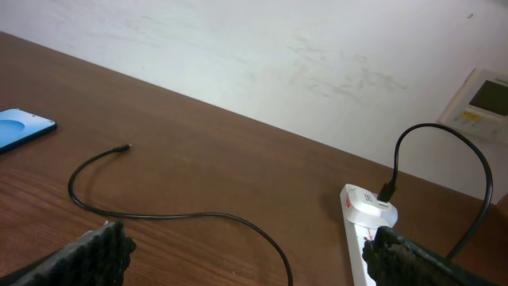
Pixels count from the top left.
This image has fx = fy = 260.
Q: The white adapter at (371, 202) — depth? (Unit: cm)
A: About 35.4 cm from the camera.
Q: Sideways adjustment for the white adapter at (371, 202)? (Unit: cm)
A: Estimate: 16.4 cm right.
